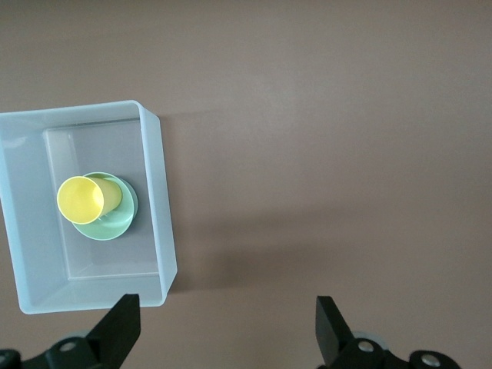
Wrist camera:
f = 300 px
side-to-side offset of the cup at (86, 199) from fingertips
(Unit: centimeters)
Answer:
25.9 cm to the left.
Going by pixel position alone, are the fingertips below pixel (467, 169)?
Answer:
Yes.
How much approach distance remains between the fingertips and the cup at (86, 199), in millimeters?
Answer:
329 mm.
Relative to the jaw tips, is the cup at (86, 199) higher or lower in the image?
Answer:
Higher.
